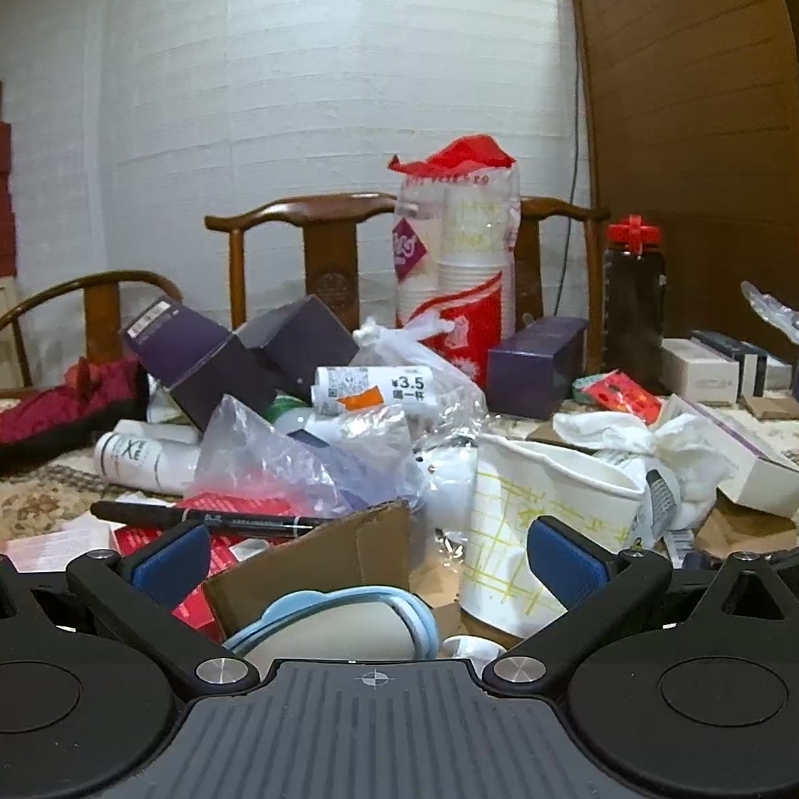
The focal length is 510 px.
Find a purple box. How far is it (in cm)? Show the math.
Location: (187, 351)
Edge pixels: (169, 391), (233, 335)
Size in the image = √((233 - 169)² + (391 - 335)²) = 85 px
Actual size ≈ 5.2 cm
Depth = focal length · actual size / size in the image = 510 · 5.2 / 85 = 31.2 cm
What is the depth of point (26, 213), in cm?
123.7
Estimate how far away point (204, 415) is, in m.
0.302
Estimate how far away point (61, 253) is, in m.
1.290
